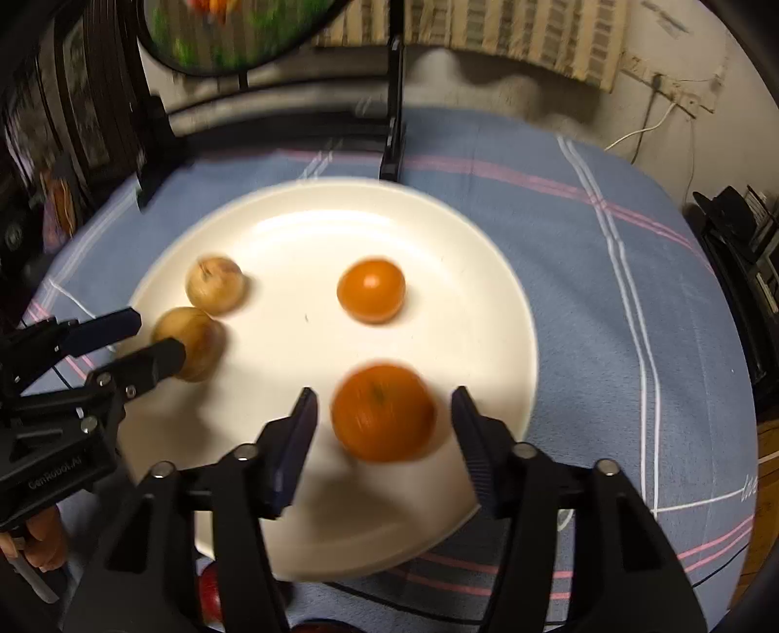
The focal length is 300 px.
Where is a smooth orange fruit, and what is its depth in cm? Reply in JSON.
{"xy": [382, 412], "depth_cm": 11.1}
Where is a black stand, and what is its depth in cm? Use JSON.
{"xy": [163, 152], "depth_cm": 29.2}
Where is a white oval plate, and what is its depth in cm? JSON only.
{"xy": [355, 517], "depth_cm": 11.5}
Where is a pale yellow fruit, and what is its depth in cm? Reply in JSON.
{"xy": [214, 280], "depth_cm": 16.4}
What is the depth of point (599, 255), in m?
0.202
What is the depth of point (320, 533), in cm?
10.8
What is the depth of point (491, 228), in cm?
22.4
